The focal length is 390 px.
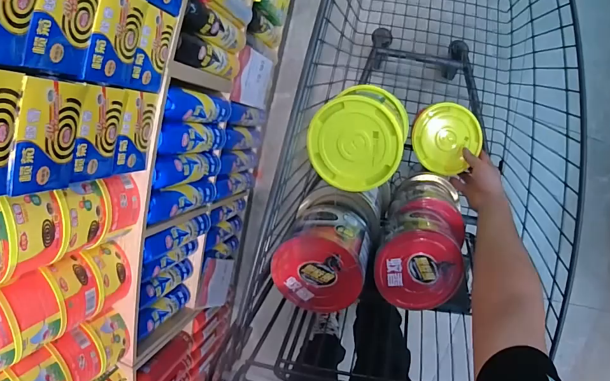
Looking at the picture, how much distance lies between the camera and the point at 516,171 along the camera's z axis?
0.660m

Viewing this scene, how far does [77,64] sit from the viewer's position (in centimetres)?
39.6

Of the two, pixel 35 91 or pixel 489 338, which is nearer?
pixel 35 91

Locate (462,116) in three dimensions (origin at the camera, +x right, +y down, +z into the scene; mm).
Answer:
(303, -141, 698)

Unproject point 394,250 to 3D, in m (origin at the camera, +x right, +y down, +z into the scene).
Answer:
(0.131, 0.087, 0.556)

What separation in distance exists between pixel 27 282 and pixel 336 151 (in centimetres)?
48.5

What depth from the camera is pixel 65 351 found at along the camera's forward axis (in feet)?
1.670

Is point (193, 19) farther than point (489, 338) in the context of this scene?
Yes

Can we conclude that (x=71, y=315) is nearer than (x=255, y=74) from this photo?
Yes

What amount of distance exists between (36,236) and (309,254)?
36.9cm

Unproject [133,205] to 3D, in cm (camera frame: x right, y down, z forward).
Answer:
(-29.4, 2.6, 62.6)

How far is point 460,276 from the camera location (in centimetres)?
54.2

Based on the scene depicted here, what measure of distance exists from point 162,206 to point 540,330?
2.097 feet

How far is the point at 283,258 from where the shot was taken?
578 mm

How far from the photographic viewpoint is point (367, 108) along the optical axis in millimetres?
536

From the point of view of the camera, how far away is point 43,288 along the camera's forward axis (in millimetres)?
456

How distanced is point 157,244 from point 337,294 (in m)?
0.366

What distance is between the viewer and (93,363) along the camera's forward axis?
1.825 ft

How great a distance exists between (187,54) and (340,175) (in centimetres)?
34.7

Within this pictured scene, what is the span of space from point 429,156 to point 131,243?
57.8 centimetres

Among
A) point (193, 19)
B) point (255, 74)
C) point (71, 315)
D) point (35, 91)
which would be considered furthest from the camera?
point (255, 74)

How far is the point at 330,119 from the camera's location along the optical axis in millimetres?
550

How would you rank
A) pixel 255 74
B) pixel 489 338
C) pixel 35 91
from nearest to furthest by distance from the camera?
pixel 35 91 → pixel 489 338 → pixel 255 74
